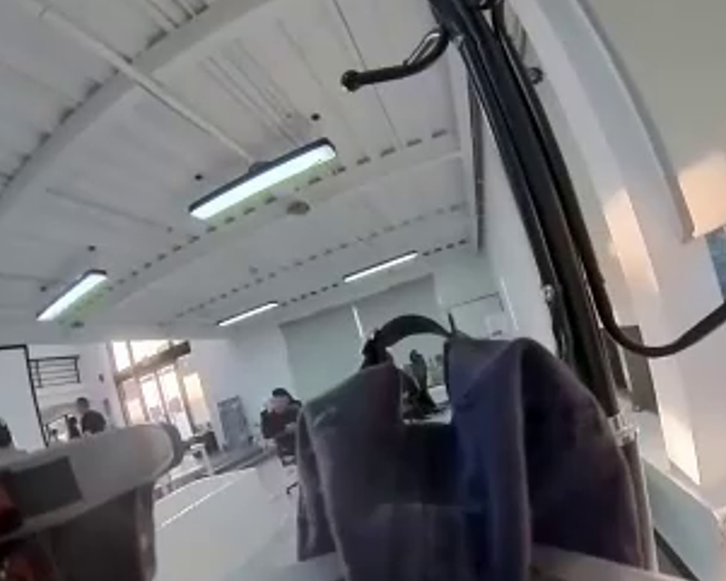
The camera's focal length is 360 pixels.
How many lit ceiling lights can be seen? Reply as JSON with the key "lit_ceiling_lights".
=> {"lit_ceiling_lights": 4}
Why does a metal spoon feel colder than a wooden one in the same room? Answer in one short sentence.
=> Metal conducts heat away from your hand faster than wood does.
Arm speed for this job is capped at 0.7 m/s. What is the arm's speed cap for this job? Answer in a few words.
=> 0.7 m/s
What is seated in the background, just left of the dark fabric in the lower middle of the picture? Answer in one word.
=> Person
Is point (435, 247) more than 940 centimeters from where the picture was taken? Return a boolean.
=> false
Let me know the depth of the coat rack at (490, 90). I need it in centimeters. Digits only.
=> 30.6
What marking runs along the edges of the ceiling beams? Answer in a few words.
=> Rows of dark dashes
